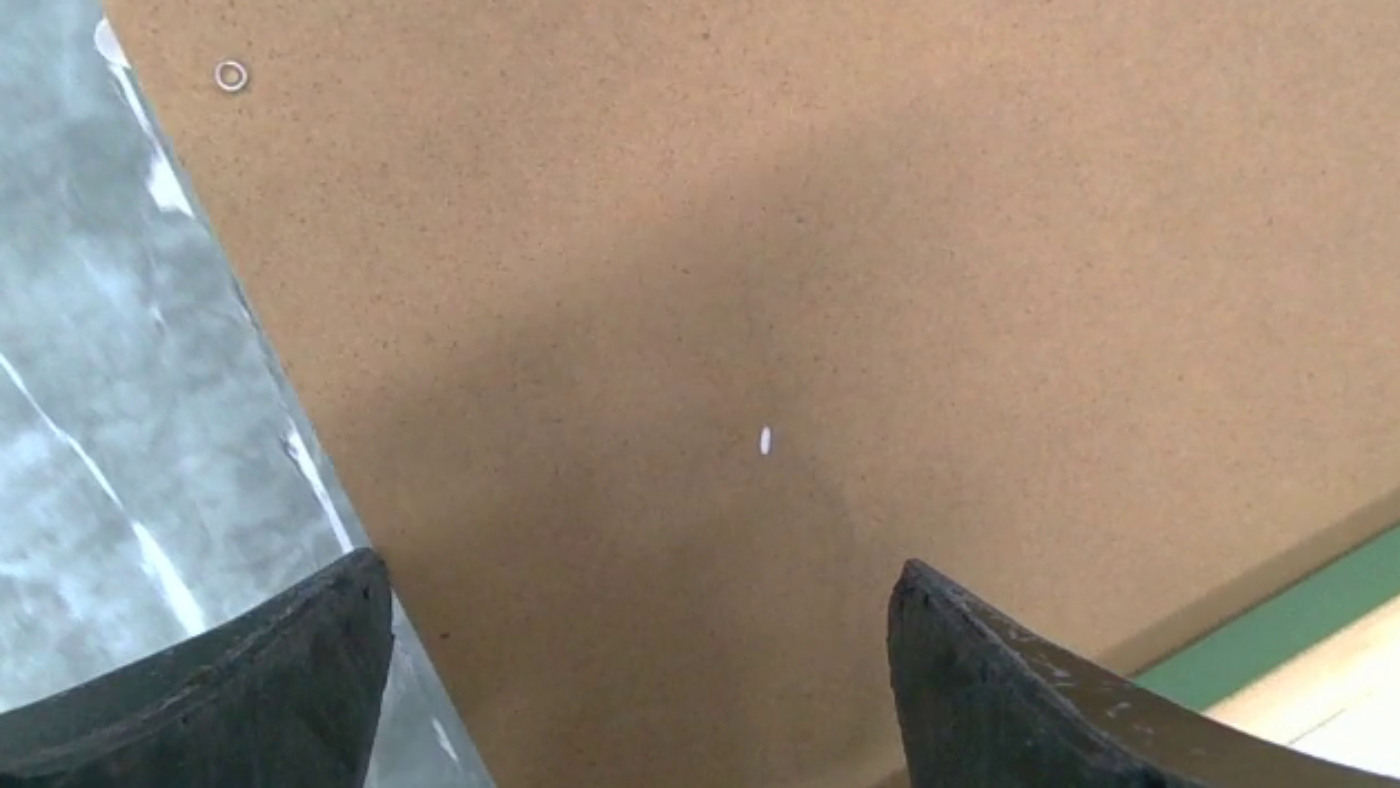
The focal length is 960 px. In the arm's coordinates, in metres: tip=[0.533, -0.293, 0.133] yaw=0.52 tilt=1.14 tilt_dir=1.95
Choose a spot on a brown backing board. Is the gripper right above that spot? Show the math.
Brown backing board: pixel (1105, 217)
Going straight down, the gripper lands at: (574, 608)
Error right in the image: about 0.129 m
Error up in the image: about 0.101 m
Image right, in the arm's axes = (cos(yaw), sin(yaw)) = (cos(0.52), sin(0.52)) = (0.868, 0.497)
Image up, in the arm's axes = (-sin(yaw), cos(yaw)) = (-0.497, 0.868)
Move = error right * image right + error up * image up = 0.129 * (0.868, 0.497) + 0.101 * (-0.497, 0.868) = (0.062, 0.152) m
New position = tip + move = (0.533, -0.293) + (0.062, 0.152) = (0.595, -0.141) m
Distance to move = sqrt(0.062^2 + 0.152^2) = 0.164 m
Lined up (within 0.02 m)? 0.164 >= 0.02, so no
